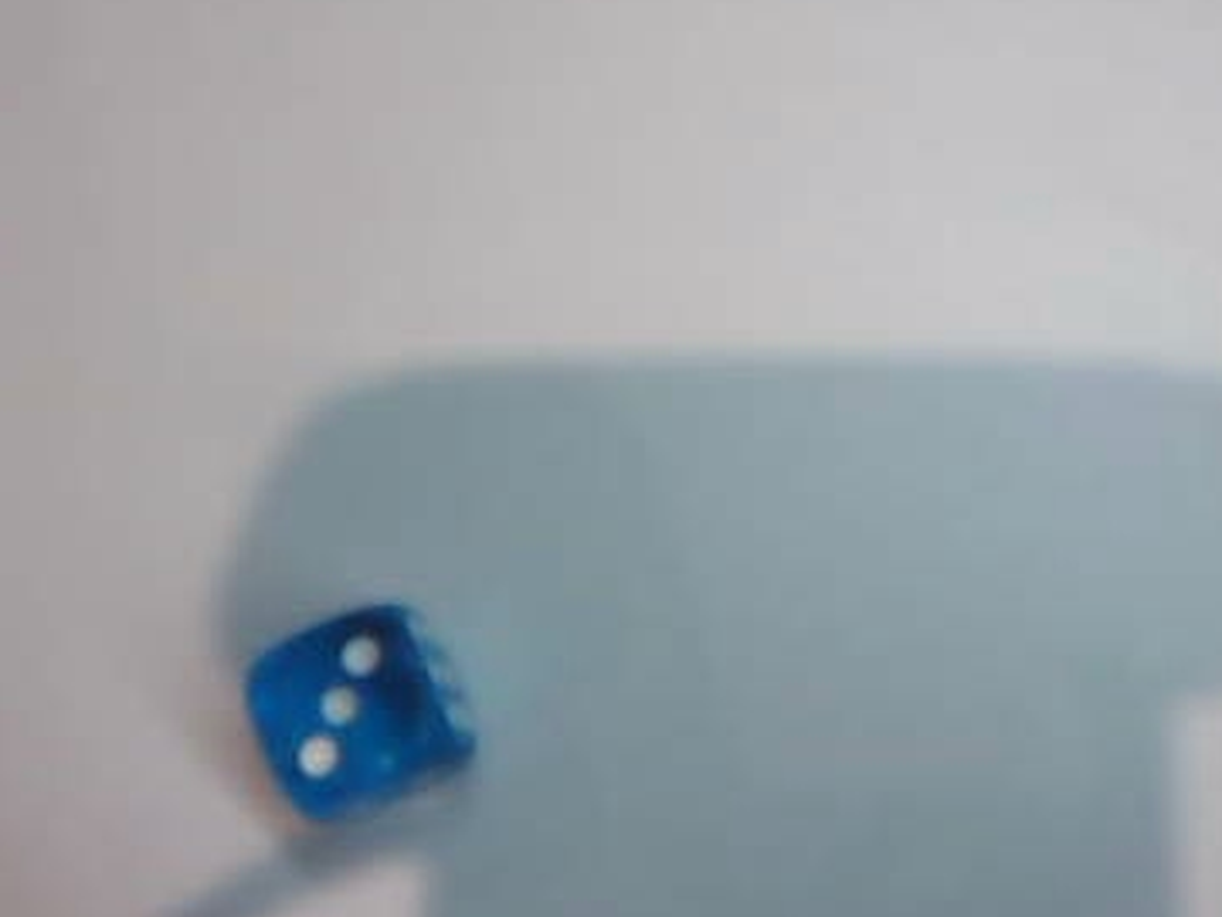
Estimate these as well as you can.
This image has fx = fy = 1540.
1. Can you estimate how wide the blue die actually is?
~1.3cm
2. Camera-to-blue die range?
~10.3cm
